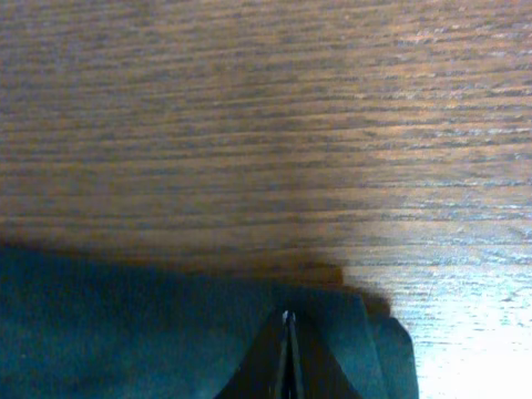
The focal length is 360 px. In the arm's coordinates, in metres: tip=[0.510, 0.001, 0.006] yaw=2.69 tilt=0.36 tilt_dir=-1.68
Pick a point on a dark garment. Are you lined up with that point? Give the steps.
Dark garment: at (61, 327)
Going straight down, the gripper lands at: (292, 312)
Error right in the picture ≈ -0.073 m
Error up in the picture ≈ -0.008 m
Picture right, in the arm's axes = (cos(yaw), sin(yaw)) = (cos(2.69), sin(2.69)) = (-0.900, 0.436)
Picture up, in the arm's axes = (-sin(yaw), cos(yaw)) = (-0.436, -0.900)
Move = error right · picture right + error up · picture up = -0.073 · (-0.900, 0.436) + (-0.008) · (-0.436, -0.900) = (0.069, -0.025) m
New position = tip + move = (0.510, 0.001) + (0.069, -0.025) = (0.579, -0.024) m
Length of the move = √(0.069² + (-0.025)²) = 0.073 m
Lined up (within 0.02 m)? 0.073 ≥ 0.02, so no
